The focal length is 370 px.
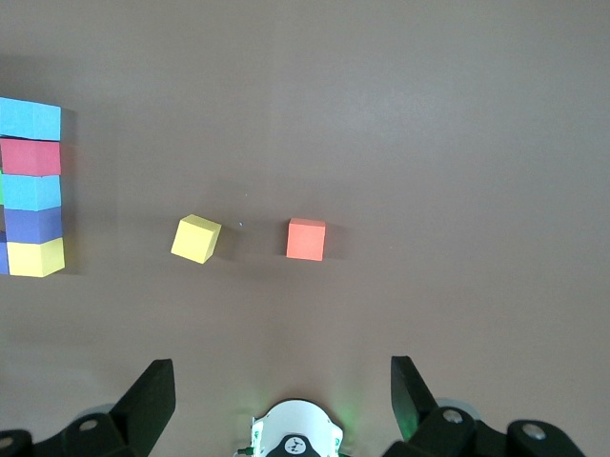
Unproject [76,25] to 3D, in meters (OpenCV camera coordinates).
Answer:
(-0.394, -0.350, 0.624)

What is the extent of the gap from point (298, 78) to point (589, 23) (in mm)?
479

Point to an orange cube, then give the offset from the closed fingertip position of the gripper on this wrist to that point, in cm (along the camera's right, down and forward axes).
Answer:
(305, 240), offset (0.8, -4.2, 46.4)

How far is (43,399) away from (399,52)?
990mm

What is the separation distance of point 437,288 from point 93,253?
66.2 centimetres

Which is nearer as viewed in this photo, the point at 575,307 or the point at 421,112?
the point at 421,112

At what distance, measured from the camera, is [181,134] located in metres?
0.656

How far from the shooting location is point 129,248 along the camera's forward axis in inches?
27.72

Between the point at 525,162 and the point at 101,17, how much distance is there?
0.773 meters

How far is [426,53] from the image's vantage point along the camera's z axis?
61.3cm

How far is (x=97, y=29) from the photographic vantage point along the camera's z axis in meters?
0.624

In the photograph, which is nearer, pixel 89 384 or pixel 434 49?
pixel 434 49

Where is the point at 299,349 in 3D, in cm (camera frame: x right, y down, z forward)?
(-1.5, 23.9, 73.5)

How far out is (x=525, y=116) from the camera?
627mm

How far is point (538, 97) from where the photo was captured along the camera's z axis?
2.034ft

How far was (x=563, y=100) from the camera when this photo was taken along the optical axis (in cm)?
61.9

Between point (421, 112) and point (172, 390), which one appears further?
point (421, 112)

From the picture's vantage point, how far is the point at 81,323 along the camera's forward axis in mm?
741

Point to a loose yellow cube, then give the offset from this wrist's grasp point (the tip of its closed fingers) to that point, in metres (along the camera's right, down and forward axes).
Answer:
[196, 238], offset (-0.178, -0.045, 0.468)
